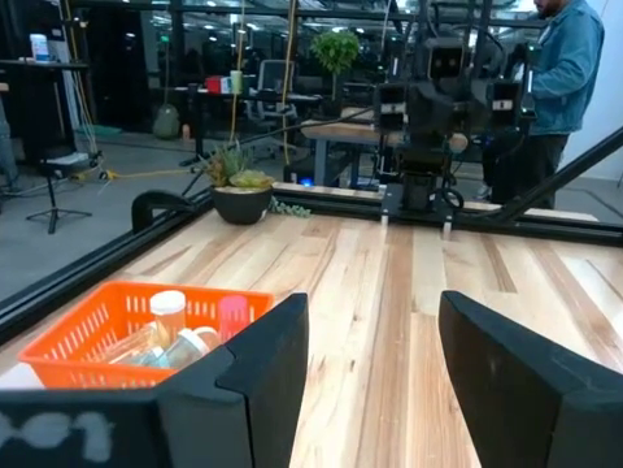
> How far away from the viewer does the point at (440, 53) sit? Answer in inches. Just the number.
20.7
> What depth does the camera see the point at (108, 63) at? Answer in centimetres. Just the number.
463.7
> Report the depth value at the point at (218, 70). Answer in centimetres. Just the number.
455.6
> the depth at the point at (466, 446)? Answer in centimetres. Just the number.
28.9
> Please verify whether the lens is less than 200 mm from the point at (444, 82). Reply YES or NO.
NO
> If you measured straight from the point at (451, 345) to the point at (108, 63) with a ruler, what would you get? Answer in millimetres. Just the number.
5371
